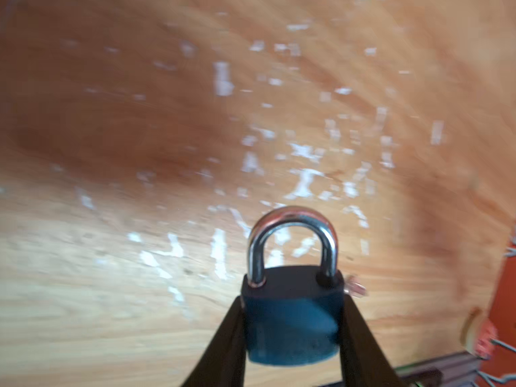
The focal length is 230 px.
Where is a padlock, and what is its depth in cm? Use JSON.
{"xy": [293, 296], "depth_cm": 7.7}
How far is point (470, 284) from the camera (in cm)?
40.4
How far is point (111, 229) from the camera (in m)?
0.130
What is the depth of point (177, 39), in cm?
13.1
